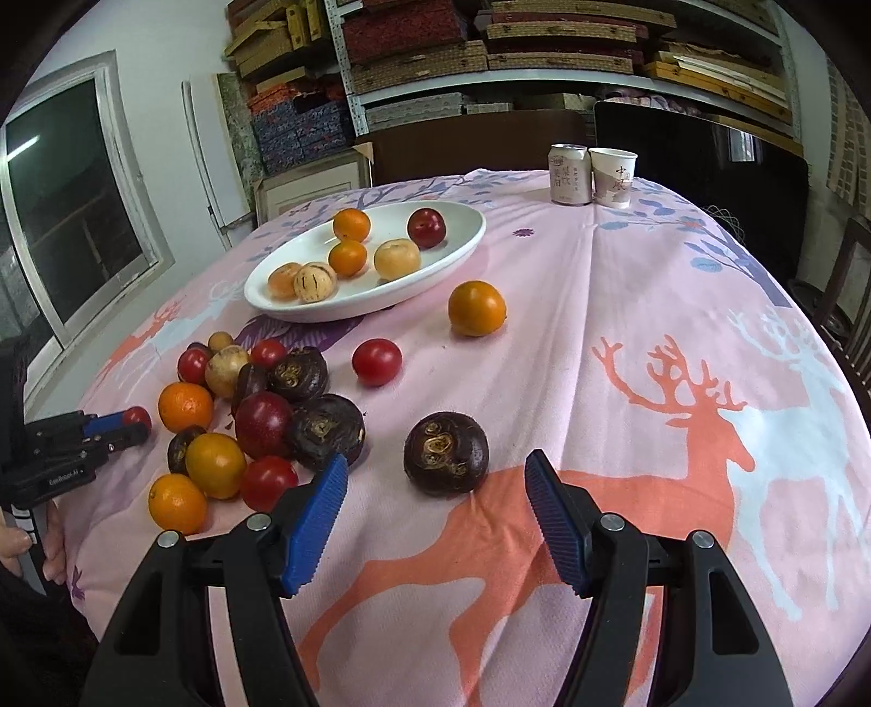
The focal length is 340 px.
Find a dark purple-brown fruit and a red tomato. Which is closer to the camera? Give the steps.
Dark purple-brown fruit: at (446, 460), depth ≈ 13.8 cm
Red tomato: at (376, 361), depth ≈ 19.5 cm
Depths: 13.8 < 19.5
Closer: dark purple-brown fruit
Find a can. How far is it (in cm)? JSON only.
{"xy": [566, 160], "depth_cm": 37.5}
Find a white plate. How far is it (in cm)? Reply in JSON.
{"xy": [358, 295], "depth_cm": 22.3}
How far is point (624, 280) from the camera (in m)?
0.24
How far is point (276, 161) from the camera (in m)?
1.31
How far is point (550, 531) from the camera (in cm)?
8.6
